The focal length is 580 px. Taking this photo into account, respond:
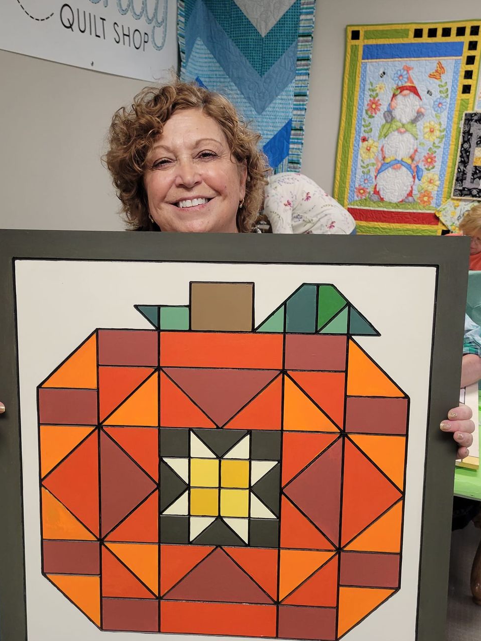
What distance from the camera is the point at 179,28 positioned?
3795 millimetres

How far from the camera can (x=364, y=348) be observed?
71 cm

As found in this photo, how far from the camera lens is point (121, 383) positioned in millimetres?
730

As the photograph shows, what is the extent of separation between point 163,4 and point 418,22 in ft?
5.33

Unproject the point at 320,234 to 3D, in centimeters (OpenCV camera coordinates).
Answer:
(9, -10, 67)

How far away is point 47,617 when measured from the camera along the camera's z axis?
75 centimetres

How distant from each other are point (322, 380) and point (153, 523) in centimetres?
29

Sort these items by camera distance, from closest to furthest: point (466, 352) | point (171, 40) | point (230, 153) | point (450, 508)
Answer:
1. point (450, 508)
2. point (230, 153)
3. point (466, 352)
4. point (171, 40)

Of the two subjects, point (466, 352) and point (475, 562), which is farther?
point (475, 562)

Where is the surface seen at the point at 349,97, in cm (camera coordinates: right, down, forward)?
(75, -153, 404)

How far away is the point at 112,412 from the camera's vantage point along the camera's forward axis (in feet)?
2.40

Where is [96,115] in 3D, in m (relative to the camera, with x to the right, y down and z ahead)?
(-0.74, -1.05, 3.03)

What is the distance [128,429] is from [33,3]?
241 cm

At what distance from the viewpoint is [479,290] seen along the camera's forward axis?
227 cm

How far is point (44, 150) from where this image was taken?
2690 mm

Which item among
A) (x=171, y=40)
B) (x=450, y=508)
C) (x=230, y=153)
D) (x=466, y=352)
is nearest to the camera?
(x=450, y=508)

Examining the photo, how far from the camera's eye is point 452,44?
12.3 feet

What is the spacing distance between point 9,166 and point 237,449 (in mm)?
2175

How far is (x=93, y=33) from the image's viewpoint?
9.52 ft

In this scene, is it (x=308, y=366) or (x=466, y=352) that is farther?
(x=466, y=352)

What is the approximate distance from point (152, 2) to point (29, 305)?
3257 millimetres

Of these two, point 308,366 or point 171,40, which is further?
point 171,40

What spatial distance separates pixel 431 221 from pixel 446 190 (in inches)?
9.0
